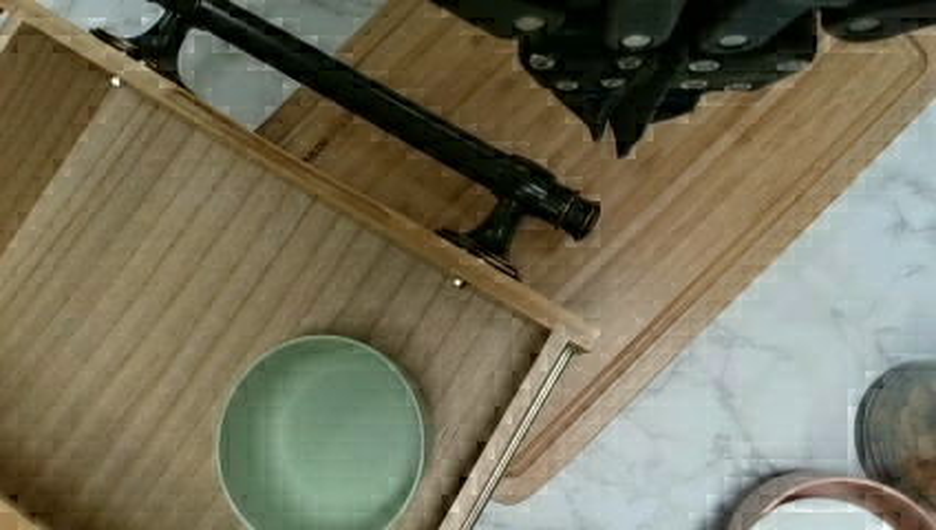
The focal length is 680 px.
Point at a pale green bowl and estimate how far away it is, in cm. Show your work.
Pixel: (318, 436)
Endpoints: (217, 432), (429, 432)
Size in the image = 429 − 217 = 212 px
Actual size ≈ 11.7 cm
Distance from the camera = focal length × actual size ÷ size in the image = 680 × 11.7 ÷ 212 = 37.5 cm
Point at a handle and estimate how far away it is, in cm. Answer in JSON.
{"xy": [385, 109], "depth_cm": 37.4}
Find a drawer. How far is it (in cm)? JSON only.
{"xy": [166, 255], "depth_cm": 43.0}
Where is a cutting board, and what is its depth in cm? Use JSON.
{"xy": [718, 188], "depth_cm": 43.0}
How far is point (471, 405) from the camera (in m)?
0.404
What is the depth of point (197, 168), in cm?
43.6
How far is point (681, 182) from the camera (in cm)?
43.1
